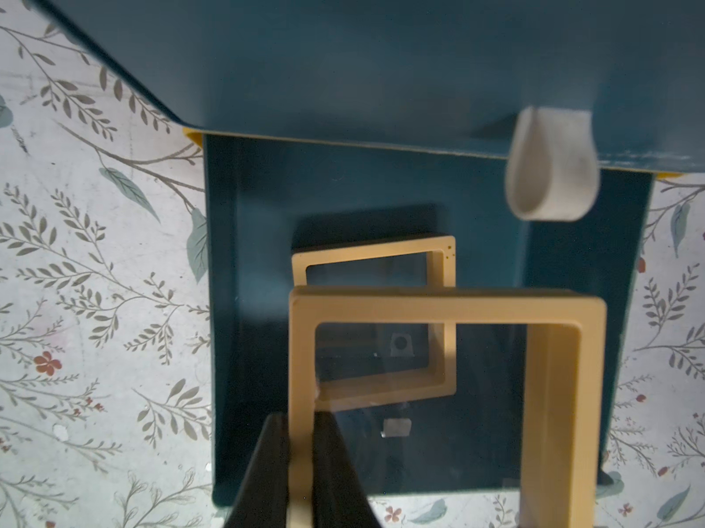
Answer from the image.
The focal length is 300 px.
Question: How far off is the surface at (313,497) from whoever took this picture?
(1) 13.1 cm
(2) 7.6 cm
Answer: 2

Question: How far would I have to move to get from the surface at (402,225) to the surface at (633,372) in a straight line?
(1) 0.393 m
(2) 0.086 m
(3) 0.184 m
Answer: 3

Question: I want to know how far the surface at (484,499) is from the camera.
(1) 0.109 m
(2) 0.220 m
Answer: 2

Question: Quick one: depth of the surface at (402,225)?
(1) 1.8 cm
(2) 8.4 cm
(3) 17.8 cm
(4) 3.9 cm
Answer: 3

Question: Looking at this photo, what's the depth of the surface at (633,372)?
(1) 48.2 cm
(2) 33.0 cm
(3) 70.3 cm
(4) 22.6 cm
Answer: 4

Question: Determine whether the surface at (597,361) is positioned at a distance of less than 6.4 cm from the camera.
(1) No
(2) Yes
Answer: 1

